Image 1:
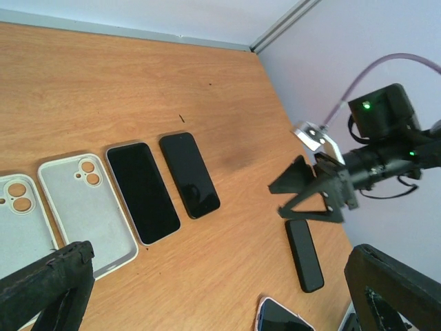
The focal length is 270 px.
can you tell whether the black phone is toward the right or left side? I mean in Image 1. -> left
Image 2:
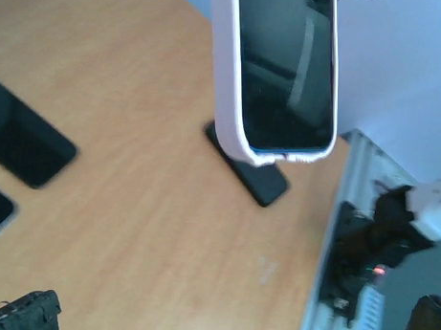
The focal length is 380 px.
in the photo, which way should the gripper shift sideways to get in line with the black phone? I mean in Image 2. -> right
